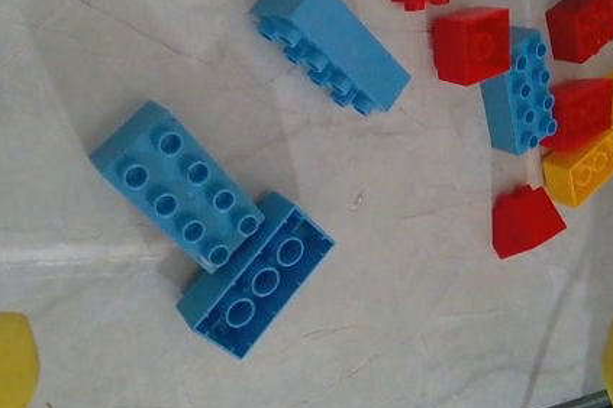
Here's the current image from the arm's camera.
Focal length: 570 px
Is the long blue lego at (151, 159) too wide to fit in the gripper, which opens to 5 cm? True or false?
false
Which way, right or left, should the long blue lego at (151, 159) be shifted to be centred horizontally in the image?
right
